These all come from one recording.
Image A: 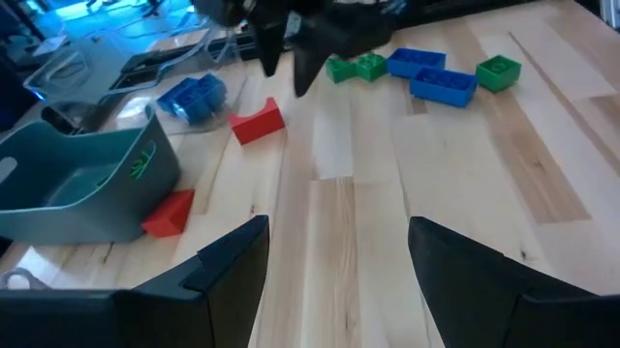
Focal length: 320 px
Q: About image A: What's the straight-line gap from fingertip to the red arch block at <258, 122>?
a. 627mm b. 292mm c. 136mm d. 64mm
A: b
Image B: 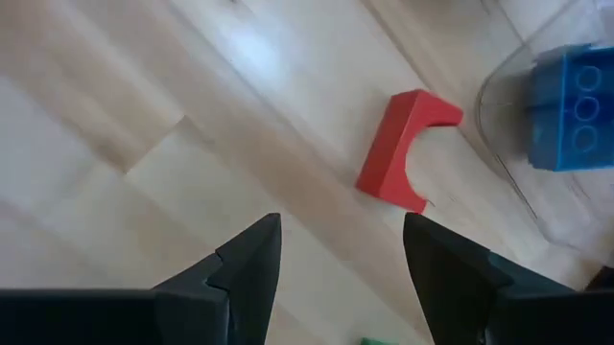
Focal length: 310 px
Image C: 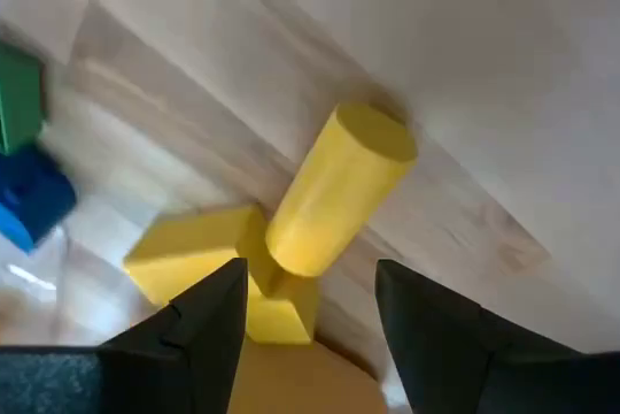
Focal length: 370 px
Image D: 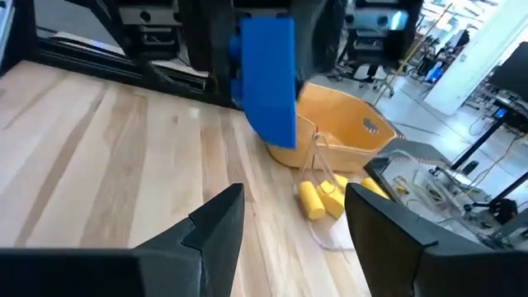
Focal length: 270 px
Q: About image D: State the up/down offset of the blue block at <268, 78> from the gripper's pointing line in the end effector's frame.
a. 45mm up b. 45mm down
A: a
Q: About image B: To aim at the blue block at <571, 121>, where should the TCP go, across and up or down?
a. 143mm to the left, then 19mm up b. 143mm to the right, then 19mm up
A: b
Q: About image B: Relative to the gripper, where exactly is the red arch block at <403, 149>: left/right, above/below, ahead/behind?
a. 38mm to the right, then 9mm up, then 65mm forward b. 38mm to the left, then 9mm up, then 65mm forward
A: a
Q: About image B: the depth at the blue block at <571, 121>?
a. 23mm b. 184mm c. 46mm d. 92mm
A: b
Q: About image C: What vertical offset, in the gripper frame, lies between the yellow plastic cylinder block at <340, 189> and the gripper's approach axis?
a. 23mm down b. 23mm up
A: b
